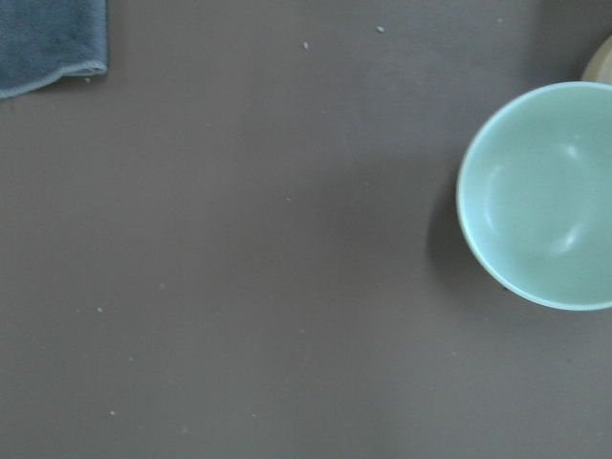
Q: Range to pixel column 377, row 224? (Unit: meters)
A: 0.326 meters
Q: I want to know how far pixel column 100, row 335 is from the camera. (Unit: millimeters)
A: 350 millimeters
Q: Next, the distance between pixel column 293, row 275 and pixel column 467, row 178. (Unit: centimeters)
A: 14.2 centimeters
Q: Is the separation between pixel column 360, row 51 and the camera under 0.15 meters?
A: no
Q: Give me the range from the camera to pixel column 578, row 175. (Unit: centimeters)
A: 29.7 centimeters
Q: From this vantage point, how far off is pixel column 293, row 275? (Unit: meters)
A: 0.332 meters
